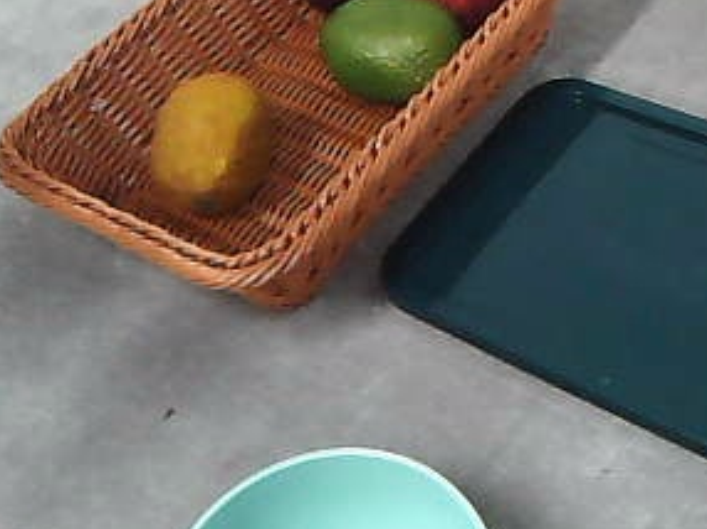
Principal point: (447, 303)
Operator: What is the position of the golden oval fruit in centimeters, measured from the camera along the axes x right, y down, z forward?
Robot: (-11.2, -7.8, 52.6)
